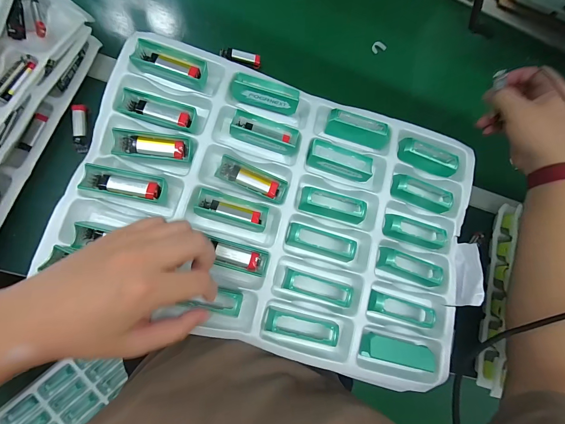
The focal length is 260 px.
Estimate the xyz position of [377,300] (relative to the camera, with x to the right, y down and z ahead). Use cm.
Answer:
(10.8, 10.1, 30.0)

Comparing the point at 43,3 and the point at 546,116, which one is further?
the point at 43,3

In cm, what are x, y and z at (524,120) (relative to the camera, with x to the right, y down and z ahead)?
(29.6, -11.2, 32.3)

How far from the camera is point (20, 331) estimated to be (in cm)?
17.4

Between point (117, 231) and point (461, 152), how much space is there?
410 millimetres

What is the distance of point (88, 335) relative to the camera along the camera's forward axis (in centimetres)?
18.2

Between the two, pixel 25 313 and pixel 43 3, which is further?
pixel 43 3

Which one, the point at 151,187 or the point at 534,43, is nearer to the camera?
the point at 151,187

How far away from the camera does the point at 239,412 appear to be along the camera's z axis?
24.3 centimetres

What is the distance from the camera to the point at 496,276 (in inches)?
18.18

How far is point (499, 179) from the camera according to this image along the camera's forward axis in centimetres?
56.3

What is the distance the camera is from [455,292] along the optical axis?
12.78 inches

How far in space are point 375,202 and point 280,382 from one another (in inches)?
9.45

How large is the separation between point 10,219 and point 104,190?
0.19m

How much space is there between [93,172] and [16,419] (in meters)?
0.98

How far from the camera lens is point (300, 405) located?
0.27 m

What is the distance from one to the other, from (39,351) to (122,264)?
0.242 ft

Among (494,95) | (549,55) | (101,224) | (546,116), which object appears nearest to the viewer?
(101,224)

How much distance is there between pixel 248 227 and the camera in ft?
0.96

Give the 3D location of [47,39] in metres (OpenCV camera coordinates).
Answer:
(-0.312, -0.229, 0.351)

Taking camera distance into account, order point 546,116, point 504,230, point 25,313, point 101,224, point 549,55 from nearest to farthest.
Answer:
point 25,313, point 101,224, point 546,116, point 504,230, point 549,55

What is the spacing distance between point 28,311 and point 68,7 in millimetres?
405

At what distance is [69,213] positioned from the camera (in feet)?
0.89
